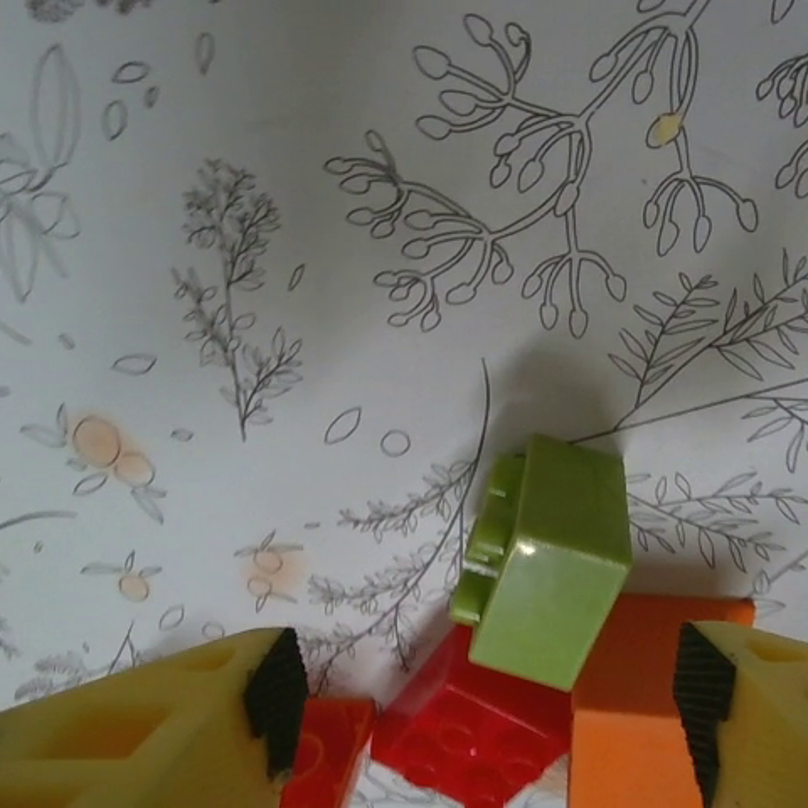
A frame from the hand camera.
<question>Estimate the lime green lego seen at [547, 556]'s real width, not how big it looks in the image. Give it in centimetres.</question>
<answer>The true width of the lime green lego seen at [547, 556] is 2.6 cm.</answer>
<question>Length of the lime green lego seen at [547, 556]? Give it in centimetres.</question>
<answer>Taking its longest dimension, the lime green lego seen at [547, 556] measures about 4.3 cm.</answer>
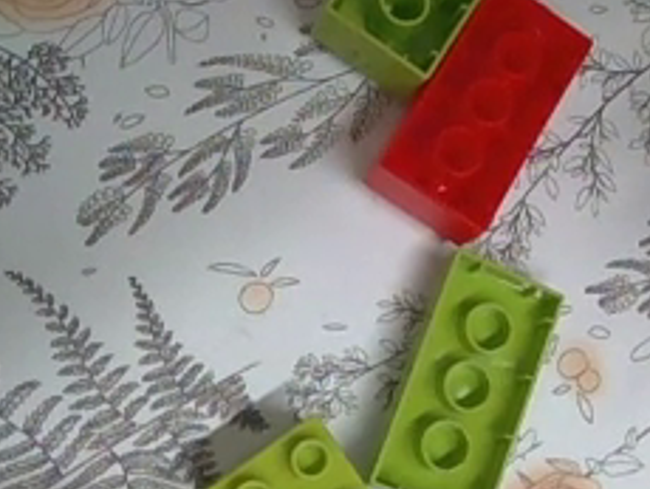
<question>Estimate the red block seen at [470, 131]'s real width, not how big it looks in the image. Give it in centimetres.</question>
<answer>The true width of the red block seen at [470, 131] is 3.1 cm.</answer>
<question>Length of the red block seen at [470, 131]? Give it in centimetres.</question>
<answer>Taking its longest dimension, the red block seen at [470, 131] measures about 6.6 cm.</answer>
